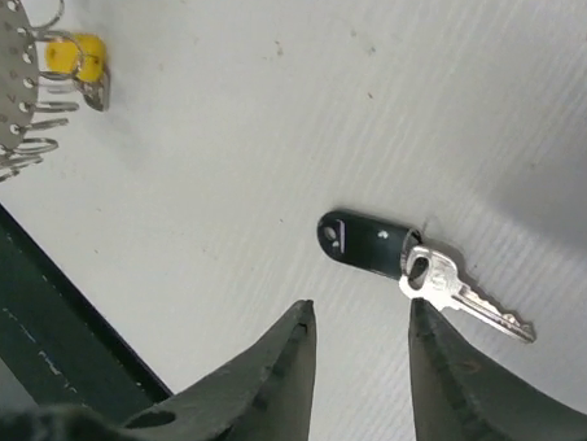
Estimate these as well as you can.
<question>Which is closer to the camera if you compare point <158, 315> and point <244, 70>?</question>
<answer>point <244, 70></answer>
<question>Which has the larger distance to the camera, point <556, 296> or point <345, 287>?</question>
<answer>point <345, 287></answer>
<question>Distance of point <323, 182> from the lens? Round it.</question>
<answer>about 0.22 m</answer>
<question>How far off is point <293, 440> from whoever took this picture? Round it.</question>
<answer>about 0.10 m</answer>
<question>Estimate the true distance between point <345, 287> and point <158, 315>. Round it.</question>
<answer>about 0.14 m</answer>
<question>Check whether the distance from the camera to point <25, 171> is below 0.16 m. Yes or no?</question>
<answer>no</answer>
<question>Judging from the image, how far is point <556, 296> from point <25, 171>? Round it.</question>
<answer>about 0.33 m</answer>
